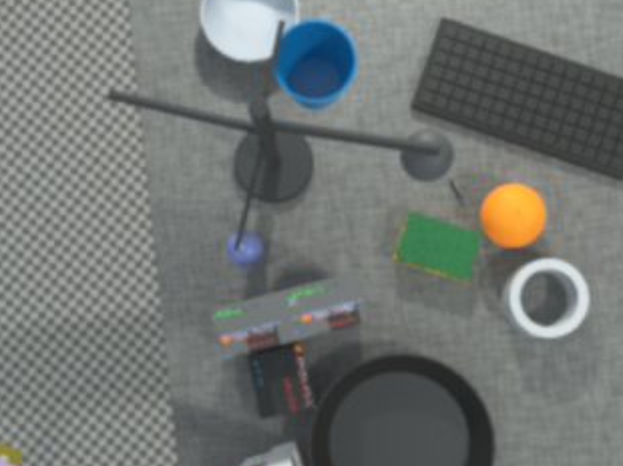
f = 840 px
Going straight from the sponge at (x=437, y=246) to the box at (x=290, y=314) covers 28 cm.
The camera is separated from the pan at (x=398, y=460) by 109 cm.
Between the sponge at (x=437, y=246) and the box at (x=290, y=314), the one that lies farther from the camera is the sponge.
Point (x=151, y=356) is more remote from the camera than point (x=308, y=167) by 90 cm.
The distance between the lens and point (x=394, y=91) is 115 cm.
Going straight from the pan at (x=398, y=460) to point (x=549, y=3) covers 65 cm.
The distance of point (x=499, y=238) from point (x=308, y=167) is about 27 cm.
